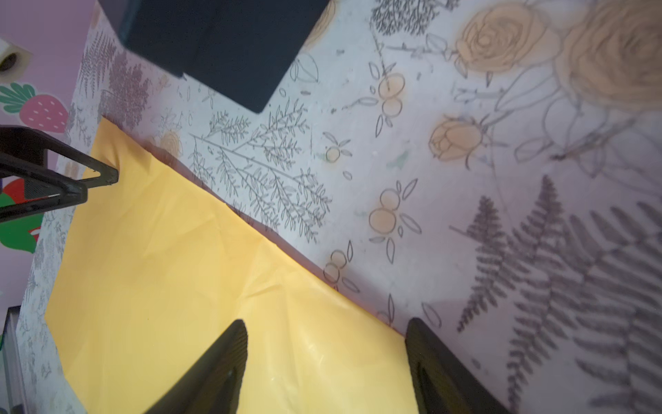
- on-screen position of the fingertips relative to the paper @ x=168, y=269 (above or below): below
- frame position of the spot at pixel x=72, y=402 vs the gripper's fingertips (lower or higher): lower
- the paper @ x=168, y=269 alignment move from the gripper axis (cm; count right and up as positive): [-13.5, -4.7]
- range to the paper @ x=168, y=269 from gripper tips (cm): 16.8
